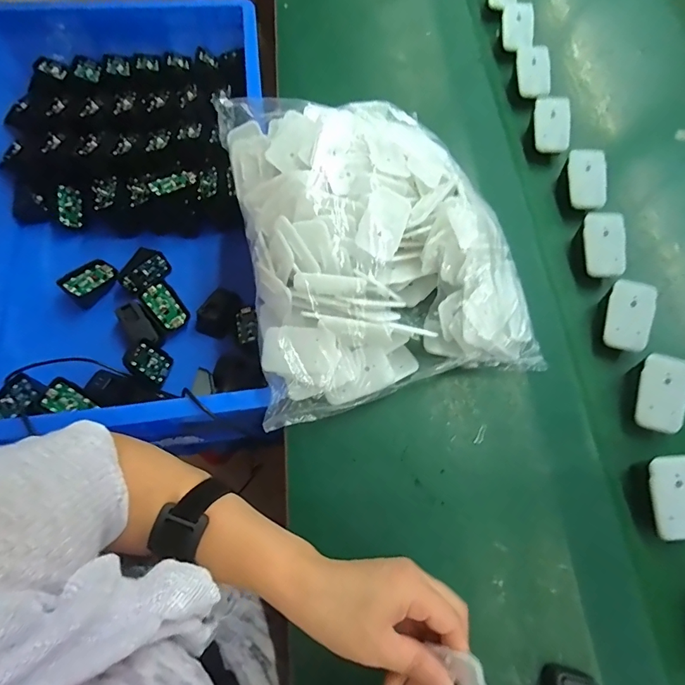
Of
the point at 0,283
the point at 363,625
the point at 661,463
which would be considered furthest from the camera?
the point at 0,283

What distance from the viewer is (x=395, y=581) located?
0.895 feet

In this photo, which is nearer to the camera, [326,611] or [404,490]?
[326,611]

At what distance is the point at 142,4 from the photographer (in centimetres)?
62.7

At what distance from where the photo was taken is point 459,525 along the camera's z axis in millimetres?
402

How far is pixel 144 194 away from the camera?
603mm

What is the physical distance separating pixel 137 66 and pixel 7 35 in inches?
6.38

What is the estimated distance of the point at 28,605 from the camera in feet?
0.554

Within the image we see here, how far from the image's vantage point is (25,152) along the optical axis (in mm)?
598

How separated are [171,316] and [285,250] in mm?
248

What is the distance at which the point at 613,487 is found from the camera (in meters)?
0.414

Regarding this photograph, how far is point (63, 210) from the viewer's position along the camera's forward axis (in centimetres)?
61.3

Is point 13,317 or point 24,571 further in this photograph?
point 13,317

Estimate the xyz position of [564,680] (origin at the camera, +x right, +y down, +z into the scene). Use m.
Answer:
(0.170, 0.259, 0.328)

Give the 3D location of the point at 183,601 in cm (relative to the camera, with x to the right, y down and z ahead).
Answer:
(-8.8, 14.4, 23.8)

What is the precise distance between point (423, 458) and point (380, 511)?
65 mm

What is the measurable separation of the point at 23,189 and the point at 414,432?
64.7cm

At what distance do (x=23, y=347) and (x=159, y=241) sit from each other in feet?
0.746

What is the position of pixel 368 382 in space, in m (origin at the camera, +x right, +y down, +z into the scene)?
(0.025, 0.038, 0.412)

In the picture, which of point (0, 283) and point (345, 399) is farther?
point (0, 283)

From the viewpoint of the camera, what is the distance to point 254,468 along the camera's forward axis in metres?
0.672

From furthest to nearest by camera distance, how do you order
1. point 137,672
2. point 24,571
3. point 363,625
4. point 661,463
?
point 661,463 → point 363,625 → point 137,672 → point 24,571

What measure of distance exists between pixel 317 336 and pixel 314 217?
0.383ft
